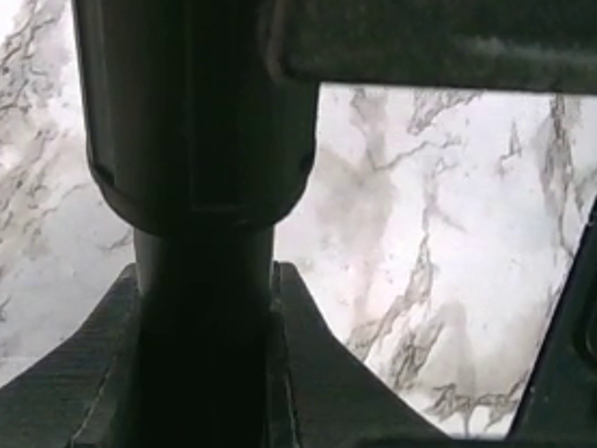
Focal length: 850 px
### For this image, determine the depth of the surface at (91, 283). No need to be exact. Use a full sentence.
The camera depth at the surface at (91, 283) is 31 cm.

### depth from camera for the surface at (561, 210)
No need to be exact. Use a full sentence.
The surface at (561, 210) appears at a camera distance of 46 cm.

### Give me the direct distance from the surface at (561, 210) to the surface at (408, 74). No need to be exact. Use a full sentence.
Going straight from the surface at (561, 210) to the surface at (408, 74) covers 41 cm.

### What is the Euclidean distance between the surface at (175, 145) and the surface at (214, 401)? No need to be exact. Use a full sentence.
The direct distance between the surface at (175, 145) and the surface at (214, 401) works out to 3 cm.

